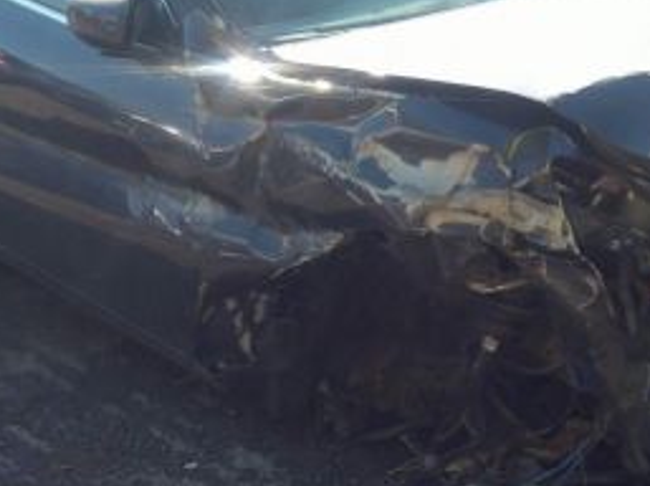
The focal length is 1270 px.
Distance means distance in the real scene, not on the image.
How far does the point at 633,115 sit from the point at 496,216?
0.37 m

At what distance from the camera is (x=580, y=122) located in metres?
2.73

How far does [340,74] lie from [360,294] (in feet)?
2.26

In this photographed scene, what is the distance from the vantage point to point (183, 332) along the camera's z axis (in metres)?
3.56

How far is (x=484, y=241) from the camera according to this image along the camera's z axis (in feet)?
9.48

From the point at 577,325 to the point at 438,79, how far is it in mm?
647

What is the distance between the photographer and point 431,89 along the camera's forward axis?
294 cm

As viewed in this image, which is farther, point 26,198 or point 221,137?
point 26,198

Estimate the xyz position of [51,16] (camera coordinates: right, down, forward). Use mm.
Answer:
(-818, -678, 3834)

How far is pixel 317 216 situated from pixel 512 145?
59 cm

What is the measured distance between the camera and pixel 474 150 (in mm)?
2837

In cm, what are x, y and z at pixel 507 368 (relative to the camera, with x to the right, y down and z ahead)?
(48, 33, 330)

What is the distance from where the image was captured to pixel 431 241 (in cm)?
303

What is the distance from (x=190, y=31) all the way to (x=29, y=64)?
673mm

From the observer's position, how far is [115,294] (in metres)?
3.77

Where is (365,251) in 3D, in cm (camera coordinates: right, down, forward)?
(11, 2, 337)

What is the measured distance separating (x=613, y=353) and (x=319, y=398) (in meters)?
1.08

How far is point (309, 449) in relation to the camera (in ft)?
12.0

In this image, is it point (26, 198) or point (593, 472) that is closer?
point (593, 472)

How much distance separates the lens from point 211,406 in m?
3.90
